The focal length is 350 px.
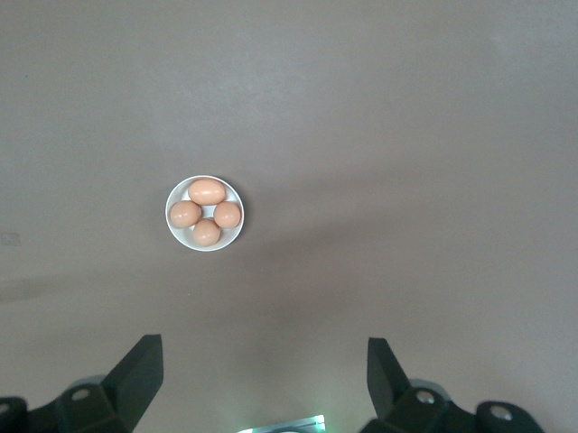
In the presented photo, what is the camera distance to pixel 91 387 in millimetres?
107

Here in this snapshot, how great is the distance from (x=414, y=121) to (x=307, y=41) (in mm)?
212

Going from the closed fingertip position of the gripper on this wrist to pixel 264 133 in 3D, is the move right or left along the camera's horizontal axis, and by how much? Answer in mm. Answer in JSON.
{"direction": "left", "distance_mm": 32}

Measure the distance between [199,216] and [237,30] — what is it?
0.29 metres

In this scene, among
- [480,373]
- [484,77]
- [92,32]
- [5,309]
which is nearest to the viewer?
[92,32]

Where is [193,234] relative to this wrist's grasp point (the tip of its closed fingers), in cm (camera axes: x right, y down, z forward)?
(-14.0, -3.3, 37.7)

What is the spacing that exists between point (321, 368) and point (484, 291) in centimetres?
33.9

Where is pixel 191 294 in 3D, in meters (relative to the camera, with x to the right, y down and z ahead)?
(-0.176, 0.136, 0.617)

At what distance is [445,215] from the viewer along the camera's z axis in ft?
2.00

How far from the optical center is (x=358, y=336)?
65.7 cm

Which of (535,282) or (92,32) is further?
(535,282)

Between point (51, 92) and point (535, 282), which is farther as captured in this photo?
point (535, 282)

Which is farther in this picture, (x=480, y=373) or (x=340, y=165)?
(x=480, y=373)

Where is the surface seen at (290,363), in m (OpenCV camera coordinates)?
(-0.002, 0.276, 0.662)

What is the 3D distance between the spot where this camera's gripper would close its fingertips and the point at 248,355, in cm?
53.2

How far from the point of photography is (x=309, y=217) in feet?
1.95

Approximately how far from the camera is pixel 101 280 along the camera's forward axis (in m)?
0.60

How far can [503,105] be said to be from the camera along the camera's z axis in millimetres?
569

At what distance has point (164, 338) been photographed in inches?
24.94

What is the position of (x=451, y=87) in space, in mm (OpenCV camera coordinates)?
(257, -211, 557)

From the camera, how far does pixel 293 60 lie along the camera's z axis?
1.754ft

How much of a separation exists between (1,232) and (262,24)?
1.764 feet

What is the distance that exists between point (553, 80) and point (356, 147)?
0.34 m

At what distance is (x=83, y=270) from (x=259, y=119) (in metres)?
0.39

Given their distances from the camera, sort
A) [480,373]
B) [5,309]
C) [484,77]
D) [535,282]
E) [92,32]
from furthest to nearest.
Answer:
1. [480,373]
2. [535,282]
3. [5,309]
4. [484,77]
5. [92,32]

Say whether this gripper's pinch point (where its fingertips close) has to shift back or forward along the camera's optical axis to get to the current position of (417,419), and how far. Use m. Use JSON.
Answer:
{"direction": "back", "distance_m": 0.071}

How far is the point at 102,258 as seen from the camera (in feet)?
1.94
